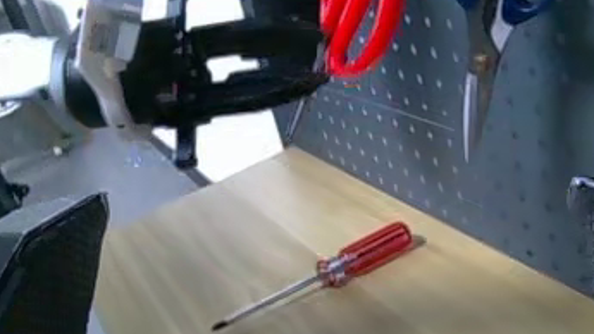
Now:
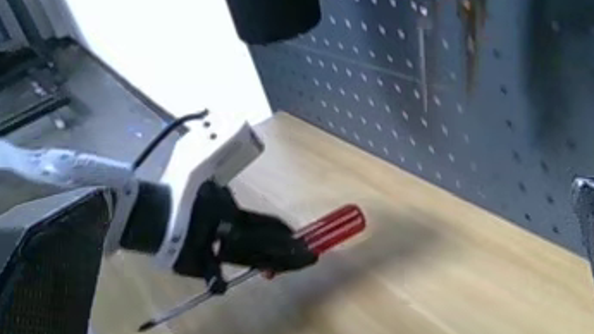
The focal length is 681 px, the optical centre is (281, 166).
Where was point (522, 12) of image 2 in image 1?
[535, 65]
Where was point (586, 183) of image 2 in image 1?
on the gripper
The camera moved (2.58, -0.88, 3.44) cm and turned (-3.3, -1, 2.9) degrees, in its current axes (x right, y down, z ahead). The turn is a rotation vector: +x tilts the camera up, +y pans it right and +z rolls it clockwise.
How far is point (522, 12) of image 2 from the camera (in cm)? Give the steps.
In image 1: (535, 65)
Lens distortion: small
Without the rotation = (535, 65) rotated by (3.3, 1, -2.9) degrees = (545, 10)
Shift in x = 545 - 522 = 23 px
Pixels from centre = 545 - 281 = 264 px
Depth = (focal length × move right - pixels from centre × move ahead) / shift = (681 × 2.58 - 264 × 3.44) / 23 = (1756.98 - 908.16) / 23 = 848.82 / 23 = 36.9 cm
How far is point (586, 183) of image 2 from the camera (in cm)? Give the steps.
In image 1: it moves with the camera, so can't triangulate
Estimated depth ≈ 10.1 cm
